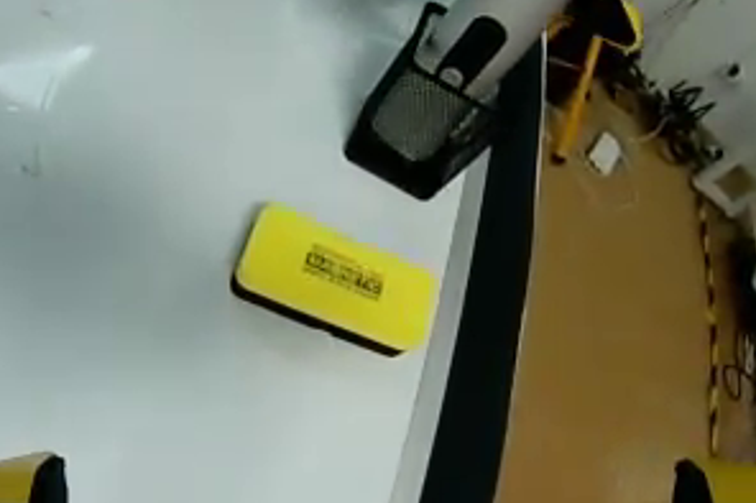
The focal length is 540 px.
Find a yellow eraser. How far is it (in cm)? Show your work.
Pixel: (302, 271)
Edges: (245, 244), (428, 323)
Apparent size = sqrt((428 - 245)^2 + (323 - 244)^2) = 199 px
Actual size ≈ 11.1 cm
Distance from the camera = focal length * actual size / apparent size = 540 * 11.1 / 199 = 30.1 cm
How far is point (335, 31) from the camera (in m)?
0.421
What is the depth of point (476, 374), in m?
0.337
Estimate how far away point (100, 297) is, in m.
0.254
